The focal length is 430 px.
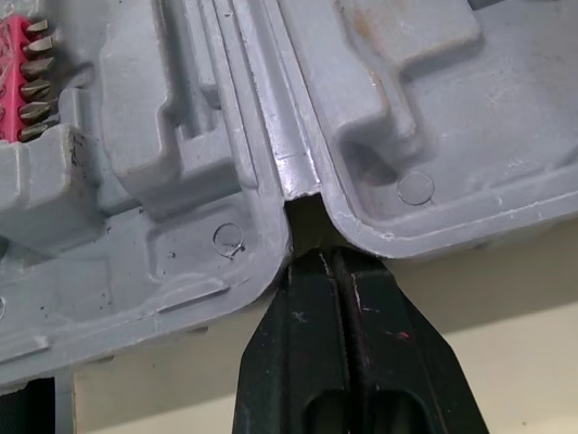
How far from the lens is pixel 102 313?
0.337 ft

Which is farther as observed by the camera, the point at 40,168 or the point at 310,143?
the point at 40,168

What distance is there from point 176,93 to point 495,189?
7.9 centimetres

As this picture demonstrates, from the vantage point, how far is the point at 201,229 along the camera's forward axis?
10.8cm

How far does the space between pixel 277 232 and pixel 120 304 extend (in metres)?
0.05

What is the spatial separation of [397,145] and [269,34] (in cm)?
4.2

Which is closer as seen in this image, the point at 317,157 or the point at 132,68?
the point at 317,157

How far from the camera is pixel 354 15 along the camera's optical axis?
0.11m

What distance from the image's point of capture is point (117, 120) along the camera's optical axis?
10.7 cm

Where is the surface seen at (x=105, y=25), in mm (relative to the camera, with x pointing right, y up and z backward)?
(-59, 62, -138)

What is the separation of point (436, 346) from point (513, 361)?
4.7 centimetres

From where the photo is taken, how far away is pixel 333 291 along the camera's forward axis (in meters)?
0.07

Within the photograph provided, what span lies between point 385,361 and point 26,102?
5.20 inches

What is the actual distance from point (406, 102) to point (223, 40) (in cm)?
4.9

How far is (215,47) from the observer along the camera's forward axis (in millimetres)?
109

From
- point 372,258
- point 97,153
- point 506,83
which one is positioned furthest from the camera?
point 97,153

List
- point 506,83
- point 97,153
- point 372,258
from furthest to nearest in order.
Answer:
point 97,153, point 506,83, point 372,258

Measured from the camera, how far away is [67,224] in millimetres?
113

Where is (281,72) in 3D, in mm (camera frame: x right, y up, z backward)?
(-2, 34, -101)

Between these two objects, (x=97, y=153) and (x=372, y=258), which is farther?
(x=97, y=153)

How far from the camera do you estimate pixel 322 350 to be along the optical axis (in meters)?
0.06

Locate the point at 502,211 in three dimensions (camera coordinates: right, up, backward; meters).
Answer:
(0.039, 0.001, -0.077)

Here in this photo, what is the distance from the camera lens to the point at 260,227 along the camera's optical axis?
0.282 feet
